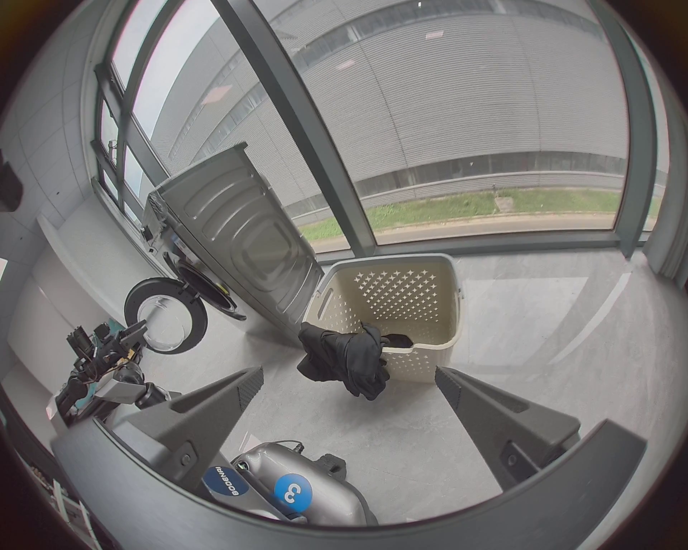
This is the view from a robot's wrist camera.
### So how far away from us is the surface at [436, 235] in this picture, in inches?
35.3 in.

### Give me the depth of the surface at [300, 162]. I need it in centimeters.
81.3 cm.

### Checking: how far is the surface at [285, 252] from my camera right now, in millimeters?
736 mm.

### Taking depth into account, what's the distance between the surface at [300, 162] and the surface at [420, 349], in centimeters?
91.8 cm.

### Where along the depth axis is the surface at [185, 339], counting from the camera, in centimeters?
79.2 cm.

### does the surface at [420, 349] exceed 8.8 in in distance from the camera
Yes.

